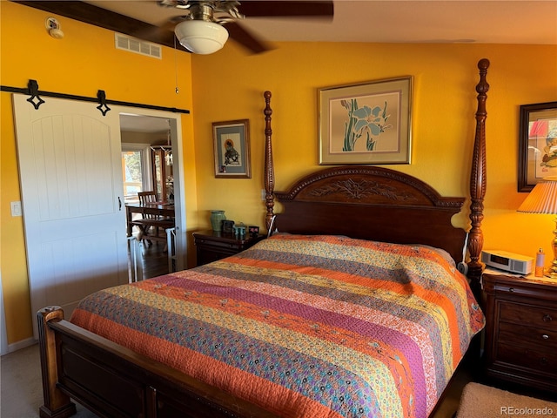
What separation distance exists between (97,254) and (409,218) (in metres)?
2.84

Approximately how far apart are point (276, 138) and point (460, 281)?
2.08 metres

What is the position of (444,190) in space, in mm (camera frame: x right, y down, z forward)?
(1259, -142, 2857)

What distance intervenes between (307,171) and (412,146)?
976mm

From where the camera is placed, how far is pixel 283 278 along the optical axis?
97.3 inches

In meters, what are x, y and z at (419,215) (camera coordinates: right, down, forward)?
(1.08, 0.05, 2.90)

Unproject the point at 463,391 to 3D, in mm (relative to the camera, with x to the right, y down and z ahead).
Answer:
(1144, 1128, 2328)

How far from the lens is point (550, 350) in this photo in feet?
7.29

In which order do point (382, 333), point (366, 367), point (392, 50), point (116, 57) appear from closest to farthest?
point (366, 367) → point (382, 333) → point (392, 50) → point (116, 57)

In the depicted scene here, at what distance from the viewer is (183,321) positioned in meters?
1.77

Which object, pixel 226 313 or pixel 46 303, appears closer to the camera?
pixel 226 313

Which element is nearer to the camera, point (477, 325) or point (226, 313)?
point (226, 313)

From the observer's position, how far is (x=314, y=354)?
1.45 meters

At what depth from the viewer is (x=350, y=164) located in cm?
324

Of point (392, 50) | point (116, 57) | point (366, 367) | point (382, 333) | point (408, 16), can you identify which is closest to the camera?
point (366, 367)

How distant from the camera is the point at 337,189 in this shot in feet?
10.7

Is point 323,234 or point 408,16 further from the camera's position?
point 323,234

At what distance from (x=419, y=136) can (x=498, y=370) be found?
67.1 inches

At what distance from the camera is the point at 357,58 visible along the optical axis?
124 inches

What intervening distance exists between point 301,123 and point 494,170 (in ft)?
5.42

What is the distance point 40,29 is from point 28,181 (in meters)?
1.23

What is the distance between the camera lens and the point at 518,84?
8.34 feet

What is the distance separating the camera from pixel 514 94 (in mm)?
2557
